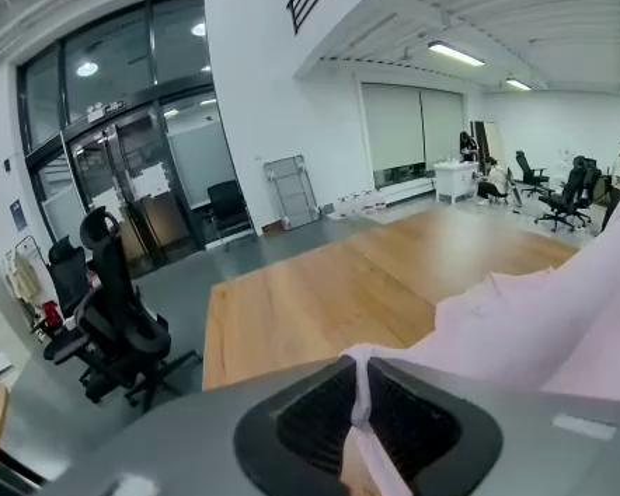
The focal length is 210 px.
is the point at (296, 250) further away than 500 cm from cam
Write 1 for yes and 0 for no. 0
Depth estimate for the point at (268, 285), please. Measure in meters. Roughly 0.62 m
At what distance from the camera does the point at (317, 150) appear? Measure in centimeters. Roughly 352 cm
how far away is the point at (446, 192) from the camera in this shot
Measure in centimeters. Roughly 377 cm
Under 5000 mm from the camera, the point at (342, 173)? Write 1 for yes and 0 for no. 1
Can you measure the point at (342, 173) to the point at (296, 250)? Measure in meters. Roughly 1.86 m
